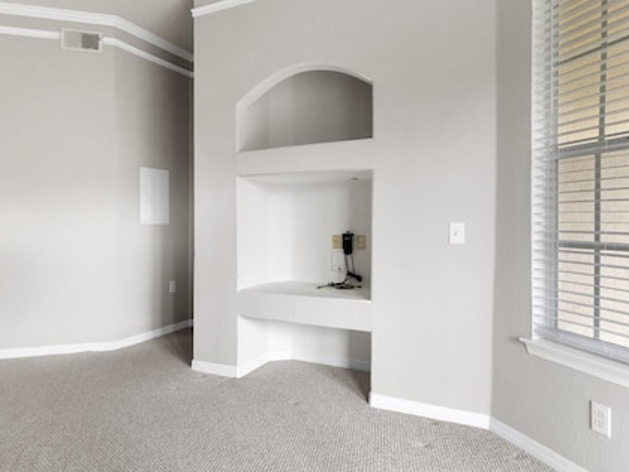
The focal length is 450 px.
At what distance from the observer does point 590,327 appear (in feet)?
7.06

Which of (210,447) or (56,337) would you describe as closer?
(210,447)

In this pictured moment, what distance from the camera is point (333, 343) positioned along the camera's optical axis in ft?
12.2

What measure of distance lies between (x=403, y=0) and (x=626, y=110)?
4.57 feet

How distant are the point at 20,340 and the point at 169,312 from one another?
4.46 ft

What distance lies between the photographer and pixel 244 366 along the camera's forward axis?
135 inches

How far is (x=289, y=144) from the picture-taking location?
11.8 ft

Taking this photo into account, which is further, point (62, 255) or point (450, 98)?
point (62, 255)

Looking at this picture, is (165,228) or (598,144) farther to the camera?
(165,228)

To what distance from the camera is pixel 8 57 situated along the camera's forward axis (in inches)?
142

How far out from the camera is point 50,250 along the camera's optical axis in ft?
12.5

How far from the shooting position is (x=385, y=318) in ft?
9.32

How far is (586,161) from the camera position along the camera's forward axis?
2157mm

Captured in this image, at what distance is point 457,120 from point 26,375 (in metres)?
3.50

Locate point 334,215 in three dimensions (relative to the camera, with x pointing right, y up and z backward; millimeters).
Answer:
(153, 172, -3681)

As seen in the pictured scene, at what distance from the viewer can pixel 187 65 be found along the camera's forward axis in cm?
483

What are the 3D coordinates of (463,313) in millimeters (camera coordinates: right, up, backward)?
(829, -435, -2638)

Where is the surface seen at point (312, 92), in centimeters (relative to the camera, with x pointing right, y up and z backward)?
(-3, 114, -356)

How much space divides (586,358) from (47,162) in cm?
405

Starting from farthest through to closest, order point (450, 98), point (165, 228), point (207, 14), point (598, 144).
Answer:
1. point (165, 228)
2. point (207, 14)
3. point (450, 98)
4. point (598, 144)

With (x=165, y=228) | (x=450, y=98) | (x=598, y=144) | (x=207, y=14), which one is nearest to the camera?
(x=598, y=144)

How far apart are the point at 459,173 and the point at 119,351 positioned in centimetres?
320

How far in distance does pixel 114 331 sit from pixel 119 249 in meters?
0.75
